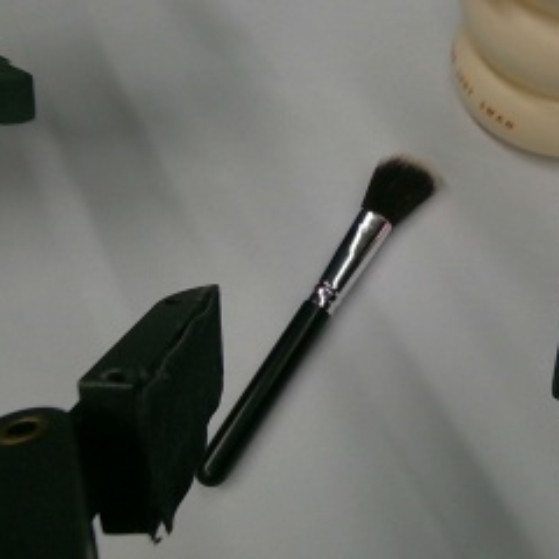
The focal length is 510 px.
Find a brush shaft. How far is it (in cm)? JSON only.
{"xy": [248, 413], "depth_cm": 18.3}
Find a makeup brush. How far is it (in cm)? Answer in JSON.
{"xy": [404, 182], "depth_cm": 21.3}
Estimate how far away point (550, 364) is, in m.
0.185
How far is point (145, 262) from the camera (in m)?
0.224
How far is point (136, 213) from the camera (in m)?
0.236
